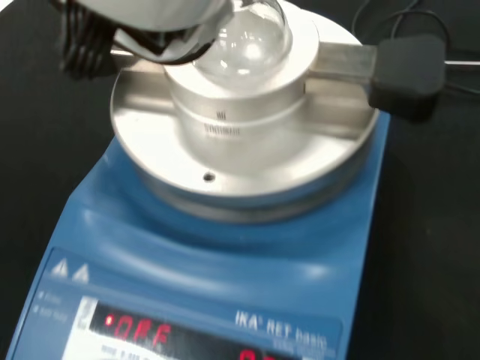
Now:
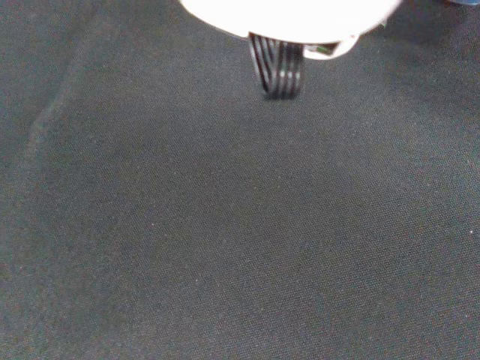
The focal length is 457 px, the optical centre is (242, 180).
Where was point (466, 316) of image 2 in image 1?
out of view
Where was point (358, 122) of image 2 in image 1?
out of view
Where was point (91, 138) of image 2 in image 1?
out of view
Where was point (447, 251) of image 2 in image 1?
out of view
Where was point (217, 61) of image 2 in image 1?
out of view
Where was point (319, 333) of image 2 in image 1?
out of view
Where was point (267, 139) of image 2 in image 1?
out of view
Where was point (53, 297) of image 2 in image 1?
out of view
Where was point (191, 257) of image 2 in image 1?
out of view
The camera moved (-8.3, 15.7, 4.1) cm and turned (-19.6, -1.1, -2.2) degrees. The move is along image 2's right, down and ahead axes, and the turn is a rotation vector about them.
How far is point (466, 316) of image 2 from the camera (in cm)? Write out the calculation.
Same point in image 1: out of view, so can't triangulate
Depth: about 17.6 cm
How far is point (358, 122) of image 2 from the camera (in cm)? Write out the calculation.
Same point in image 1: out of view, so can't triangulate
Depth: about 19.9 cm
